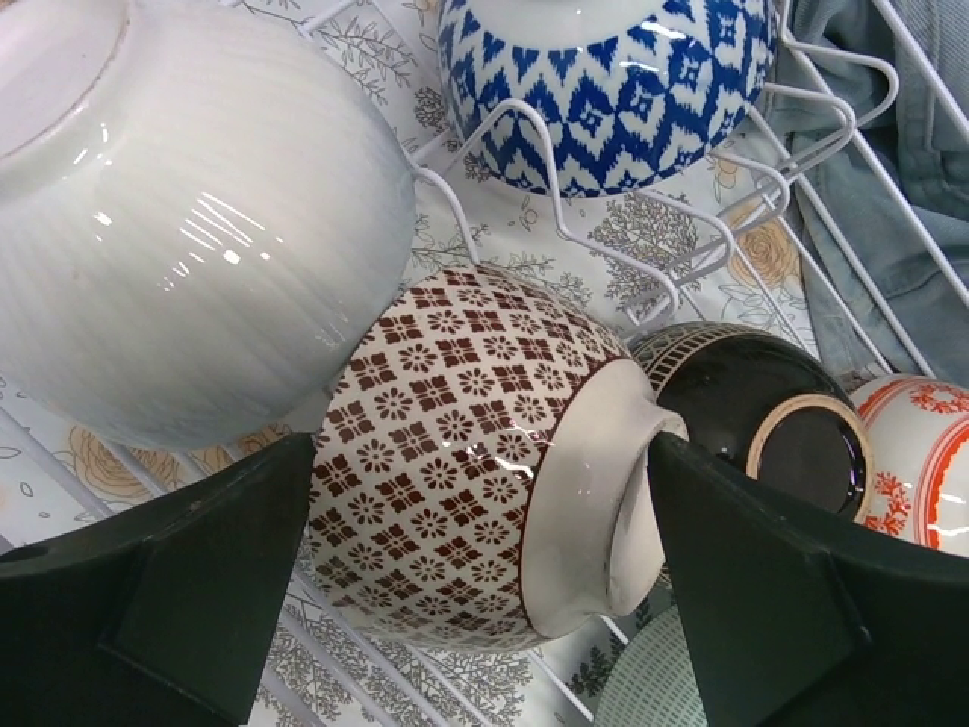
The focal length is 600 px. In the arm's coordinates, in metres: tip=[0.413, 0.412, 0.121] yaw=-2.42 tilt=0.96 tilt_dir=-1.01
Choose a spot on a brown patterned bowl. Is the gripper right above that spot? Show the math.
Brown patterned bowl: pixel (482, 508)
Going straight down, the gripper lands at: (479, 446)
Error right in the picture ≈ -0.003 m
Error up in the picture ≈ -0.013 m
Picture right, in the arm's axes = (cos(yaw), sin(yaw)) = (cos(-2.42), sin(-2.42)) = (-0.751, -0.661)
Picture up, in the arm's axes = (-sin(yaw), cos(yaw)) = (0.661, -0.751)
Move = error right × picture right + error up × picture up = -0.003 × (-0.751, -0.661) + (-0.013) × (0.661, -0.751) = (-0.006, 0.012) m
Target = tip + move = (0.413, 0.412) + (-0.006, 0.012) = (0.407, 0.424) m
Length of the move = √((-0.006)² + 0.012²) = 0.013 m
Lined up (within 0.02 m)? 0.013 < 0.02, so yes
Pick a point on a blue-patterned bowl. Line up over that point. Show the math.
Blue-patterned bowl: pixel (641, 84)
Going straight down, the gripper lands at: (479, 446)
Error right in the picture ≈ 0.045 m
Error up in the picture ≈ 0.100 m
Picture right, in the arm's axes = (cos(yaw), sin(yaw)) = (cos(-2.42), sin(-2.42)) = (-0.751, -0.661)
Picture up, in the arm's axes = (-sin(yaw), cos(yaw)) = (0.661, -0.751)
Move = error right × picture right + error up × picture up = 0.045 × (-0.751, -0.661) + 0.100 × (0.661, -0.751) = (0.032, -0.105) m
Target = tip + move = (0.413, 0.412) + (0.032, -0.105) = (0.445, 0.307) m
Length of the move = √(0.032² + (-0.105)²) = 0.110 m
Lined up before moving (within 0.02 m)? 0.110 ≥ 0.02, so no
